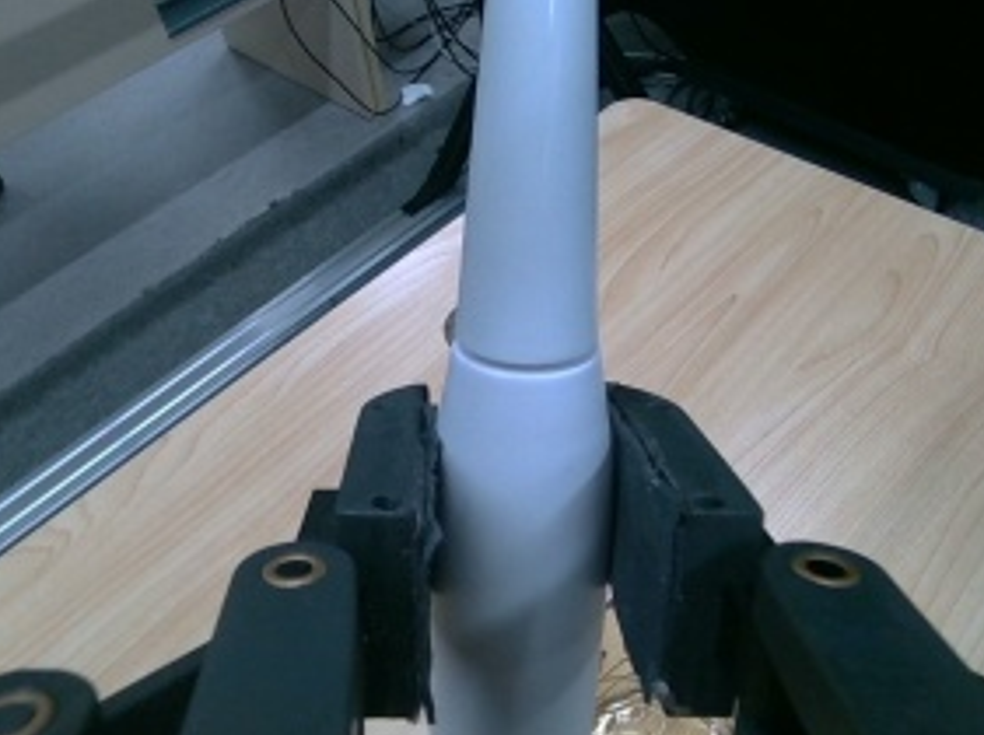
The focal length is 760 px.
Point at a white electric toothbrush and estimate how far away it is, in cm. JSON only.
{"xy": [523, 414], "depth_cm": 8.6}
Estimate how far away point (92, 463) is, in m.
1.185
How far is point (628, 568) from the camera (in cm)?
8.9
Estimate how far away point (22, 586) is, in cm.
39.1
